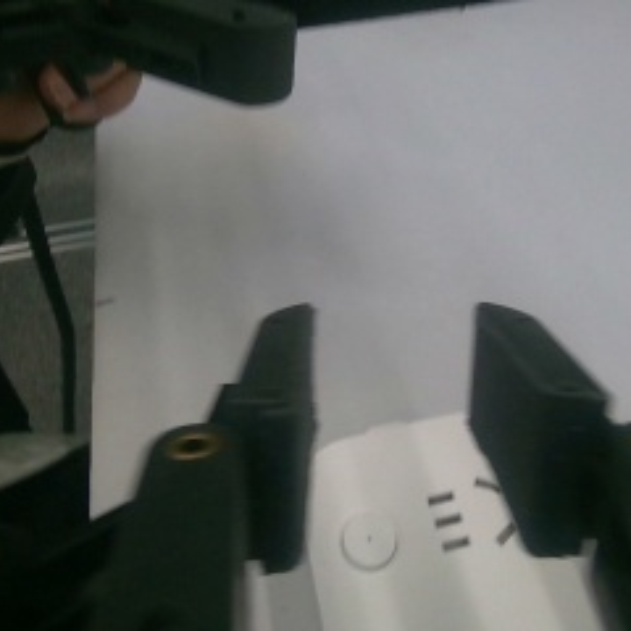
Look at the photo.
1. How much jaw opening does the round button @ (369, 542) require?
about 1.4 cm
